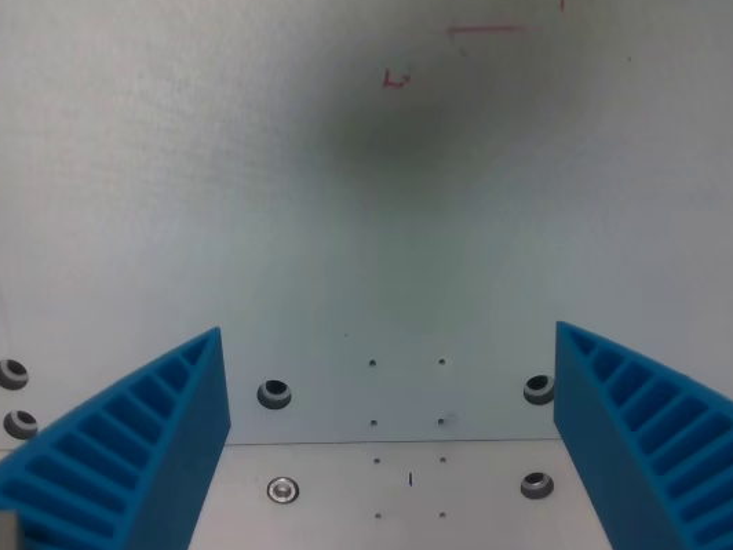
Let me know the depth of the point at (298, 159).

Its depth is about 38.9 cm.

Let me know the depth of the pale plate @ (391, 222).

Its depth is about 40.0 cm.

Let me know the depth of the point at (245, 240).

Its depth is about 40.3 cm.

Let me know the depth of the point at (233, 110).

Its depth is about 38.1 cm.

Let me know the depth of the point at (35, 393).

Its depth is about 43.3 cm.

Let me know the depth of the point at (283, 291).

Its depth is about 41.3 cm.

